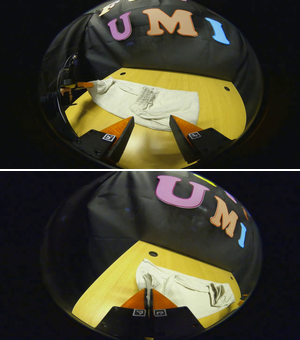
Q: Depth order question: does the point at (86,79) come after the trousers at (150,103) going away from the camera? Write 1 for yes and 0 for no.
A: 1
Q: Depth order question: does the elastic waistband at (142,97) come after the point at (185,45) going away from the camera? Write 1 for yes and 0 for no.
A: 0
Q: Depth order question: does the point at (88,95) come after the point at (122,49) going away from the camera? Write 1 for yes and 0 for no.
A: 0
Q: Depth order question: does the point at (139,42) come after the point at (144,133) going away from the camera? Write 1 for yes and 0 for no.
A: 1
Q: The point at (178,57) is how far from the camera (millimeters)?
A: 487mm
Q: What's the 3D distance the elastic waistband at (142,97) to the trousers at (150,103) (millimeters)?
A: 41mm
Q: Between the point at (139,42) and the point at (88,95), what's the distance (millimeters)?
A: 606mm
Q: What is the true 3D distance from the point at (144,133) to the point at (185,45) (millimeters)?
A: 593mm
